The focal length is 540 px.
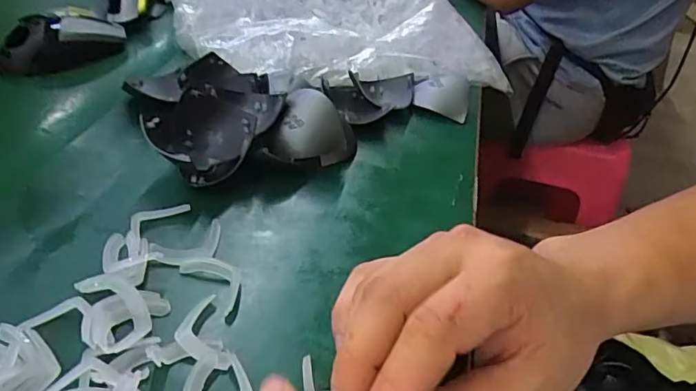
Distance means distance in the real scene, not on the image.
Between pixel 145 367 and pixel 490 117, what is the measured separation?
73.4 centimetres

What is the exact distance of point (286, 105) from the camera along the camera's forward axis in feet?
1.31

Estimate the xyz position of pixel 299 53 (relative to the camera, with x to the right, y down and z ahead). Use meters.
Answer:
(-0.044, -0.130, 0.497)

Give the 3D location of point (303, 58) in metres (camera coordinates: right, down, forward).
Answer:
(-0.041, -0.125, 0.497)

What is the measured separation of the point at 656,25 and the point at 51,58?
2.582 feet

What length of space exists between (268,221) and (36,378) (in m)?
0.16

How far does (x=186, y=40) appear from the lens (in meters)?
0.51

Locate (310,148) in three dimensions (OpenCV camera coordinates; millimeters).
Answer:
(-27, -35, 397)

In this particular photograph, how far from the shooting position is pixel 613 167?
95.8cm

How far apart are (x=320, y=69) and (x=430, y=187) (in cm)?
17.2

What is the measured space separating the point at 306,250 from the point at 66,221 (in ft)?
0.49

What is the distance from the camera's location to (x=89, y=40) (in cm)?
50.9

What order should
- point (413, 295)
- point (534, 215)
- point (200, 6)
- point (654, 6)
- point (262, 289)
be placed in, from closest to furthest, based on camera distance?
point (413, 295) < point (262, 289) < point (200, 6) < point (654, 6) < point (534, 215)

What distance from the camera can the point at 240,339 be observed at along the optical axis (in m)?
0.28

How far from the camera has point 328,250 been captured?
342 millimetres

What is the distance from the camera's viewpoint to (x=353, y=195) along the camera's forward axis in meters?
0.39

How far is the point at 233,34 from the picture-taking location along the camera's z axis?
0.51m

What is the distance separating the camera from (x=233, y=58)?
0.49m

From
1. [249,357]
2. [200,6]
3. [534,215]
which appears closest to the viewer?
[249,357]

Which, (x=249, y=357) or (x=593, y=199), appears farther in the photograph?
(x=593, y=199)

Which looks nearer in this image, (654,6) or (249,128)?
(249,128)

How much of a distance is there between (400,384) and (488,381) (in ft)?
0.15
